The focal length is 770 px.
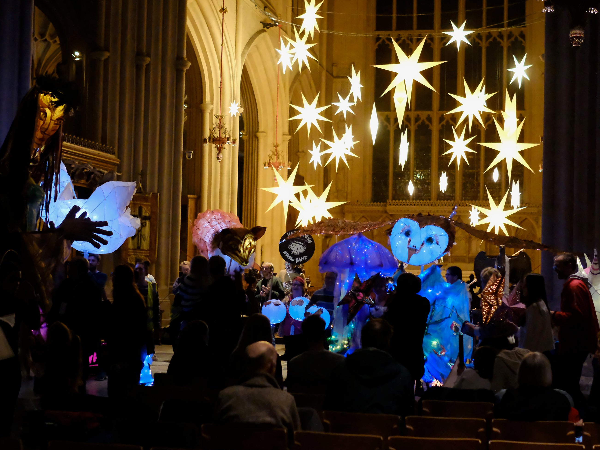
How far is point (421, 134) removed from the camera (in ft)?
84.1

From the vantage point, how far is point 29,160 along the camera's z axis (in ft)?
16.3

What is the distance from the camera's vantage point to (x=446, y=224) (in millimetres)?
8913

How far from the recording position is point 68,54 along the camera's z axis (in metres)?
13.4

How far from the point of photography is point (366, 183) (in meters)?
25.7

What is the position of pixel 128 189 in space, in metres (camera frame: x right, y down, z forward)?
(-1.60, -0.33, 7.13)

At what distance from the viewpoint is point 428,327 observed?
7824 millimetres

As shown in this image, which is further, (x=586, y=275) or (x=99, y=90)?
(x=99, y=90)

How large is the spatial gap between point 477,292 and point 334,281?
13.9 feet

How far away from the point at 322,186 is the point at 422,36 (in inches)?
233

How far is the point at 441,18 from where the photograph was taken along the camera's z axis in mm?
25483

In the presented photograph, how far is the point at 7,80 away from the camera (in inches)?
355

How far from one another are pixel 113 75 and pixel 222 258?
8135 millimetres

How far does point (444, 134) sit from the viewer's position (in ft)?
83.5

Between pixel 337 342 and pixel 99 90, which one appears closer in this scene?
pixel 337 342

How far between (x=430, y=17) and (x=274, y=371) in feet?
77.7

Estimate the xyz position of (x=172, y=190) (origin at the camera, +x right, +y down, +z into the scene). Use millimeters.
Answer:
(-2458, -657, 14797)

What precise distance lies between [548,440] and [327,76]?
22883mm

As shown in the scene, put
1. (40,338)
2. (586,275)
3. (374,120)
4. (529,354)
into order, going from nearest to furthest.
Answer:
(529,354) → (40,338) → (586,275) → (374,120)

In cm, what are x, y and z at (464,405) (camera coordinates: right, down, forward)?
(89, 98, 420)

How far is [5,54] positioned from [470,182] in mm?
18463

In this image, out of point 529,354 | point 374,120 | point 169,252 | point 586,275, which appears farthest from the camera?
point 169,252

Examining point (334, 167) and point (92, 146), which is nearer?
point (92, 146)
